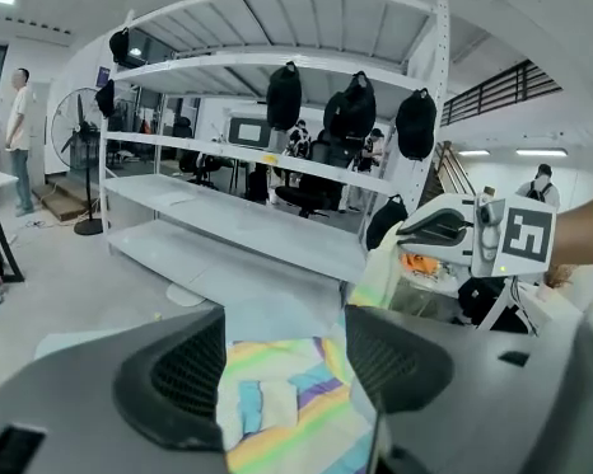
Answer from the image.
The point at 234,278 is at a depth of 128 cm.
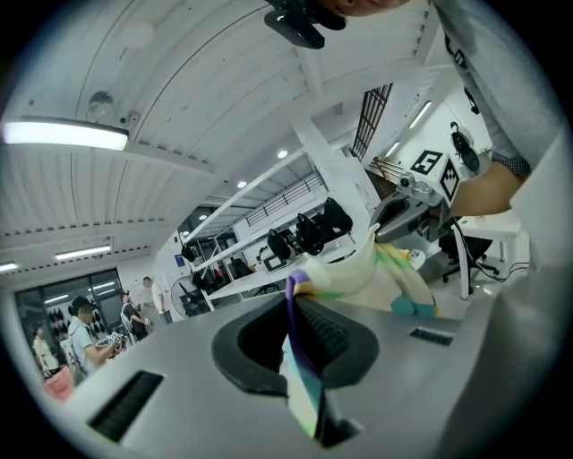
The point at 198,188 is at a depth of 215 cm.
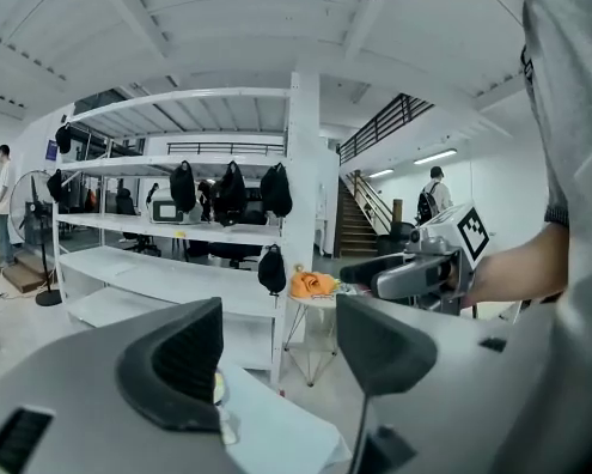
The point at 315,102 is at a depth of 128 cm.
